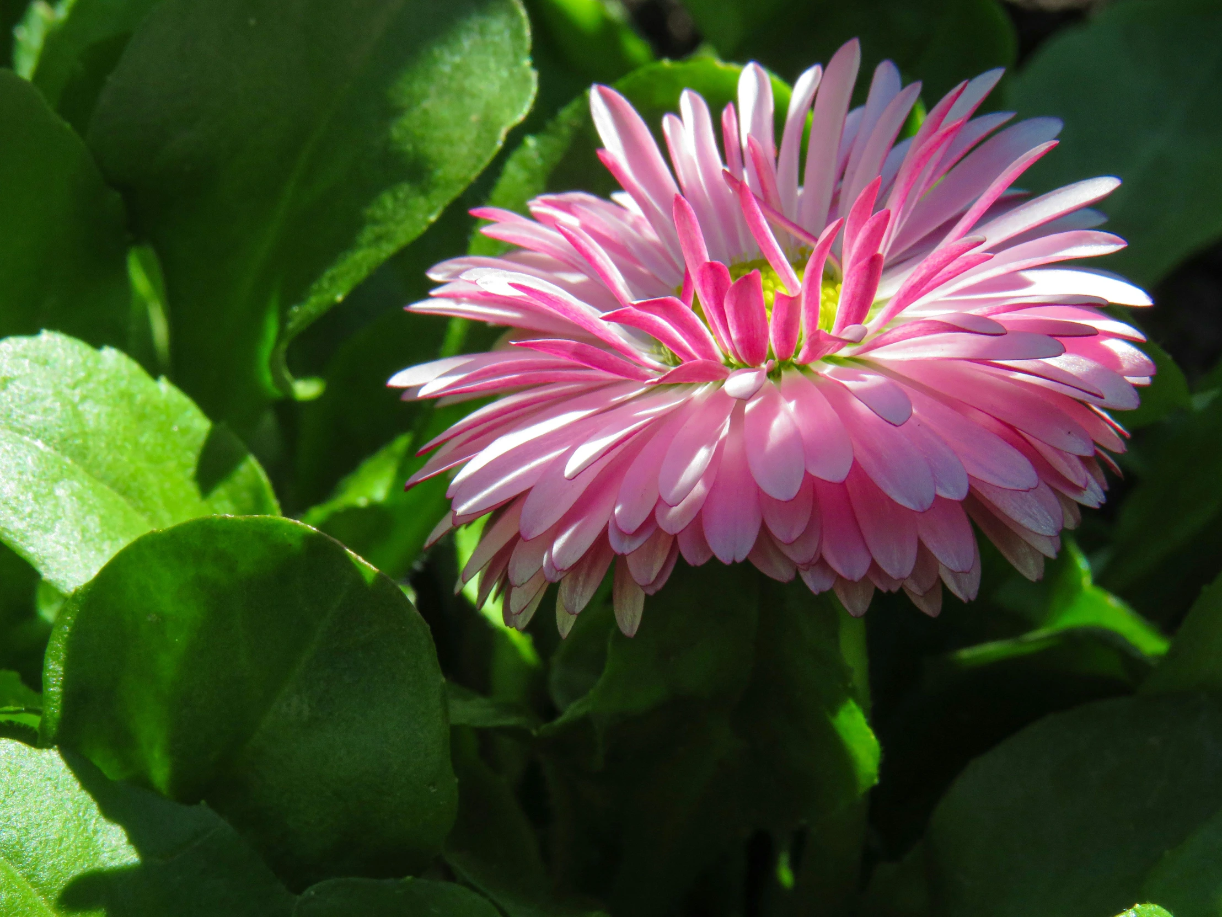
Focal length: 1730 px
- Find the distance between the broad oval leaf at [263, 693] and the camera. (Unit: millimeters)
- 104 millimeters
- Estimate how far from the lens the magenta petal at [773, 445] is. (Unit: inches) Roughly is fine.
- 4 inches
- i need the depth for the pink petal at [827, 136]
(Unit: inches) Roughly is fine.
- 4 inches
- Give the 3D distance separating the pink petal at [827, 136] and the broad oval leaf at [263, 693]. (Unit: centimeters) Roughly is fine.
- 5 centimeters
